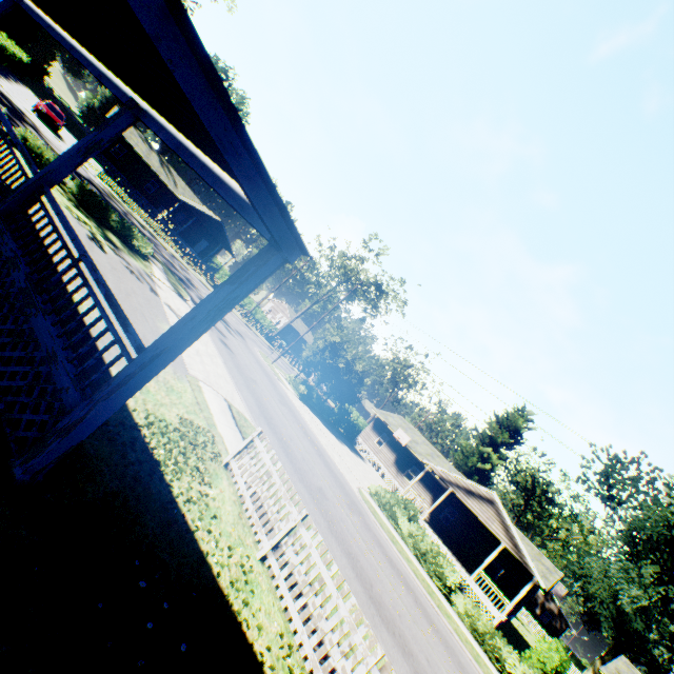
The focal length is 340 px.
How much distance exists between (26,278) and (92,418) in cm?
302

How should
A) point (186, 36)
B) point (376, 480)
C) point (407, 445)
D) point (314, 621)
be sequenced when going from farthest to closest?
1. point (407, 445)
2. point (376, 480)
3. point (314, 621)
4. point (186, 36)

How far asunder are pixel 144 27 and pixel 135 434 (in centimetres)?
640

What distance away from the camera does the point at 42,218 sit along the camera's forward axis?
5891 millimetres

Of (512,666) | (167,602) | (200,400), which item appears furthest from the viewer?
(512,666)

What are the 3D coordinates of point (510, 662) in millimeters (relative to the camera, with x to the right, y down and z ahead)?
(7892, 14848, 15352)

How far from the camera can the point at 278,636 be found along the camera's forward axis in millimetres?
5570

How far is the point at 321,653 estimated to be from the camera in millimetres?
5461

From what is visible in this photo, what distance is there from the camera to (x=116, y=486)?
16.8 ft

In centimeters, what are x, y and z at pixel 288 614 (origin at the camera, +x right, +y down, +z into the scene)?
(-87, 494, 600)

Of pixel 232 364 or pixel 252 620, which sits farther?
pixel 232 364

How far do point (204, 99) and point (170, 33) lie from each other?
0.42 meters

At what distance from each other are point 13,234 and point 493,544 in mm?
35346

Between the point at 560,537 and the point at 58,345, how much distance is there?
101061 millimetres

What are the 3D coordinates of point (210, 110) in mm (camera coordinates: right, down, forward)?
(-997, -1782, 2646)

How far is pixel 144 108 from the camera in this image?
648 cm

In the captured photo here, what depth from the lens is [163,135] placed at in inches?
236

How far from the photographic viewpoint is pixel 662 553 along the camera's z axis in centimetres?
1608

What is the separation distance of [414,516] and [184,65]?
95.8 feet

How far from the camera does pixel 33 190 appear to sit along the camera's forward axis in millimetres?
6215

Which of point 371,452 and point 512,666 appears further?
point 371,452

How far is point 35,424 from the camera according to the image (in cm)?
427

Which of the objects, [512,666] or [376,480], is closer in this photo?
[512,666]
